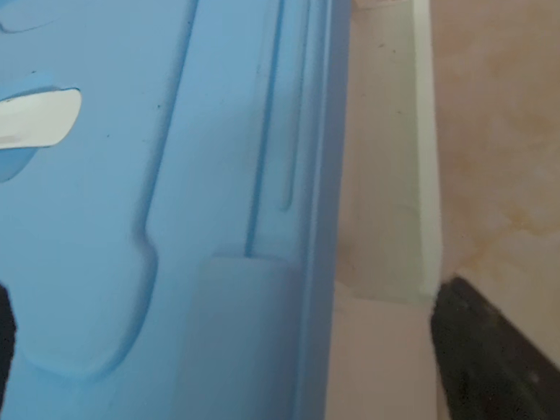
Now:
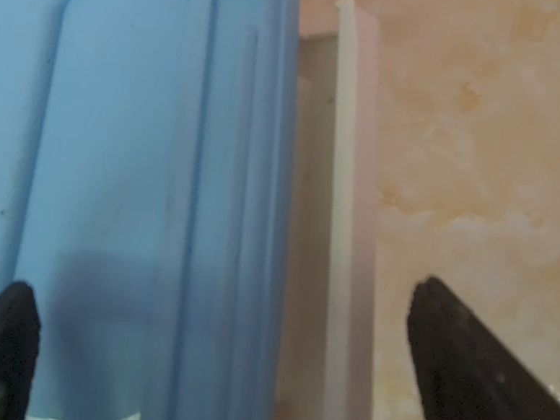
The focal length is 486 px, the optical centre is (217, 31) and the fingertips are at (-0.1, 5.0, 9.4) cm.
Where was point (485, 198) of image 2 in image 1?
out of view
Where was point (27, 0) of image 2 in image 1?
out of view
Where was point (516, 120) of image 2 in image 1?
out of view
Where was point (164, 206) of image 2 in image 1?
[255, 72]
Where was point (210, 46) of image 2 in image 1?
out of view
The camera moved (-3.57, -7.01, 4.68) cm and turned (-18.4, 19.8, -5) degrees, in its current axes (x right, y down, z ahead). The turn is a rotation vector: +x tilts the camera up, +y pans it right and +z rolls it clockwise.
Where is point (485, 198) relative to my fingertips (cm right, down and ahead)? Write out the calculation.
Match in image 1: out of view, so can't triangulate
Depth: about 23.4 cm
Right of the camera: about 12.9 cm
Down from the camera: about 7.6 cm
From the fingertips = (right, down, depth) - fingertips = (12.9, 7.6, 23.4) - (-0.1, 5.0, 9.4) = (13.0, 2.6, 14.0) cm
If I closed now, would that point be between the fingertips? no
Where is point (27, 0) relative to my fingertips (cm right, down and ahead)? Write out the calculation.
Match in image 1: out of view, so can't triangulate
Depth: about 12.3 cm
Right of the camera = (x - centre x) * depth / focal length = (27 - 217) * 12.3 / 486 = -4.8 cm
Down from the camera = (y - centre y) * depth / focal length = (0 - 31) * 12.3 / 486 = -0.8 cm
From the fingertips = (right, down, depth) - fingertips = (-4.8, -0.8, 12.3) - (-0.1, 5.0, 9.4) = (-4.7, -5.8, 2.9) cm
If I closed now, would that point be between the fingertips? no
